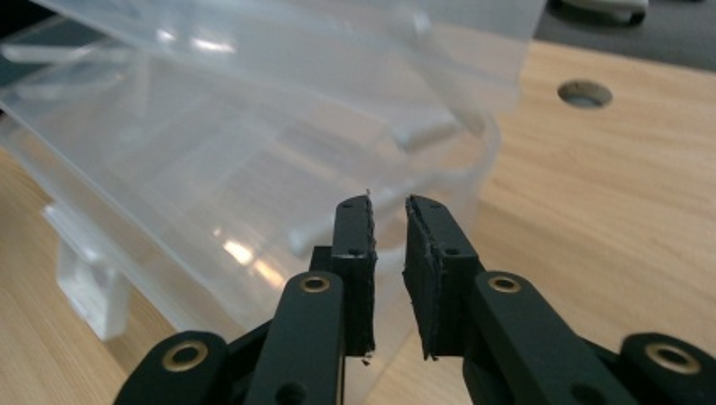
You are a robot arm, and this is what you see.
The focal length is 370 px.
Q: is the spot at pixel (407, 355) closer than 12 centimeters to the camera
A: No
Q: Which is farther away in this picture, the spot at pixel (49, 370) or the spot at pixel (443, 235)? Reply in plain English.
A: From the camera's viewpoint, the farther of the spot at pixel (49, 370) and the spot at pixel (443, 235) is the spot at pixel (49, 370).
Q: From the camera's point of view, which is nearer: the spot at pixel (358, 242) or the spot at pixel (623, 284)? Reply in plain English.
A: In the depth comparison of the spot at pixel (358, 242) and the spot at pixel (623, 284), the closer one is the spot at pixel (358, 242).
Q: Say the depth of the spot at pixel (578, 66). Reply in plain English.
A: In camera coordinates, the spot at pixel (578, 66) has a depth of 40.1 centimeters.
